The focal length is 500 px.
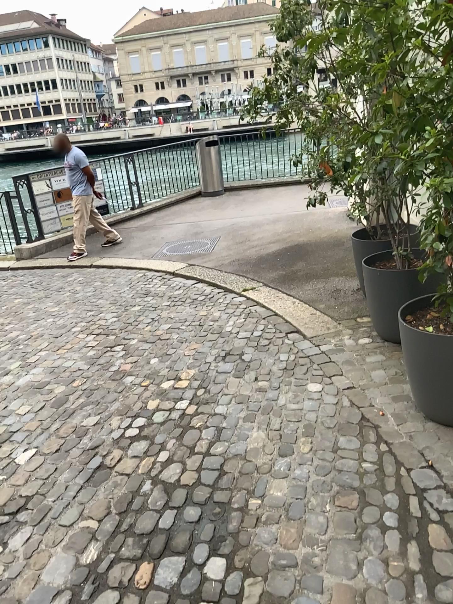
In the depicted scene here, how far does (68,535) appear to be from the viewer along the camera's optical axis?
2.04m

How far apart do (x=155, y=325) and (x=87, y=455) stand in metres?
1.75

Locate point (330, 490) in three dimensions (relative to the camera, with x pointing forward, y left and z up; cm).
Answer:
(212, -45, -83)

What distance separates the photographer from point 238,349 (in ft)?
11.7

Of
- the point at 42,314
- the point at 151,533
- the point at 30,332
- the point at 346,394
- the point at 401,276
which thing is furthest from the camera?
the point at 42,314

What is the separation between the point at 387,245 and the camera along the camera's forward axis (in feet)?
12.4

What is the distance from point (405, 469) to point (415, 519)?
0.29 metres

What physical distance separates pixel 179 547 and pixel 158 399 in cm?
117

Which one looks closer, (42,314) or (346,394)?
(346,394)

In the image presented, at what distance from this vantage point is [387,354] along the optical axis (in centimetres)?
325

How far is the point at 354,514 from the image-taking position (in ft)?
6.52

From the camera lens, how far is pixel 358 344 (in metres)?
3.41

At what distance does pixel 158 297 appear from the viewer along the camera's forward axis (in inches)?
194

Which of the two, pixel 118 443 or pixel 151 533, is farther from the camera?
pixel 118 443

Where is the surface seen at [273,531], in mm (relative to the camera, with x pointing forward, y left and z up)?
(1939, -187, -914)

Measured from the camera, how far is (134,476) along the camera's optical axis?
7.69 feet

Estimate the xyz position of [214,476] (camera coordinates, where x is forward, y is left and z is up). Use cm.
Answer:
(229, 5, -83)

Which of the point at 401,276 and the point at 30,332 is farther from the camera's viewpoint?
the point at 30,332

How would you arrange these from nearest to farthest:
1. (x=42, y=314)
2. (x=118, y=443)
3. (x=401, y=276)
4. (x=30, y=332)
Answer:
(x=118, y=443), (x=401, y=276), (x=30, y=332), (x=42, y=314)

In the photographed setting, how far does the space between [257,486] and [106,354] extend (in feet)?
6.25

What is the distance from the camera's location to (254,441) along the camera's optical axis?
2494mm

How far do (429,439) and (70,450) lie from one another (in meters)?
1.80

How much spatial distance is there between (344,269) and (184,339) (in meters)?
1.93
